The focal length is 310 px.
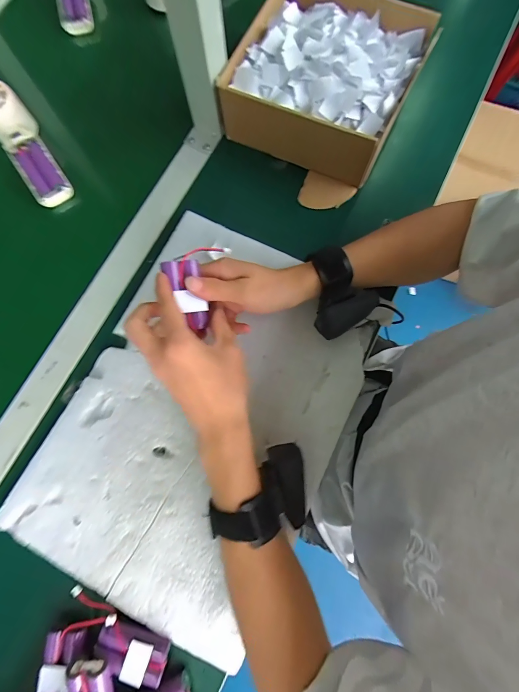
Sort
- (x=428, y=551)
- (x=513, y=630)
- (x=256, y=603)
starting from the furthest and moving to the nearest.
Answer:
(x=256, y=603) → (x=428, y=551) → (x=513, y=630)

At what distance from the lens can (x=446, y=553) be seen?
199 mm

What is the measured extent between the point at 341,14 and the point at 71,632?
0.73 meters

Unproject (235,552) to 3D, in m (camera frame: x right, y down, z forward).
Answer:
(-0.018, 0.162, 0.243)

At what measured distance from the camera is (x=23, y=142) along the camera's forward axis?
1.283ft

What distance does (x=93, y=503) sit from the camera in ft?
1.04

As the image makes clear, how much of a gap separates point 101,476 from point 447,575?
12.19 inches

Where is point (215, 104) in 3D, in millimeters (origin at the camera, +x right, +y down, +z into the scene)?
(-54, -295, 369)

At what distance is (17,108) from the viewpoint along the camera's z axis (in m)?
0.39

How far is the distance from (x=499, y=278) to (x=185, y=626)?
0.45 metres

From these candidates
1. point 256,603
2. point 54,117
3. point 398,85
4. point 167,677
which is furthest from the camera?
point 54,117

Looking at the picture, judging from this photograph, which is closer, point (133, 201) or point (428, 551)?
point (428, 551)

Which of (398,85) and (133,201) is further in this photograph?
(133,201)

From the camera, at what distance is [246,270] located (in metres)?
0.29

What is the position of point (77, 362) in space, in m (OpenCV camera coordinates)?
(-0.218, 0.020, 0.368)

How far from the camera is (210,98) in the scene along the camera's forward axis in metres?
0.36

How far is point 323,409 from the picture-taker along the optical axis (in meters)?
0.34

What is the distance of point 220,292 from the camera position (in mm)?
282

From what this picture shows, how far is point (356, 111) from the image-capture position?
0.34 meters

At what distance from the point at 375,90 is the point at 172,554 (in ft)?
1.81

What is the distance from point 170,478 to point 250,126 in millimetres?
426

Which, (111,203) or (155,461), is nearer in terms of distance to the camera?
(155,461)

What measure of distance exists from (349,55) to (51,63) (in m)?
0.51
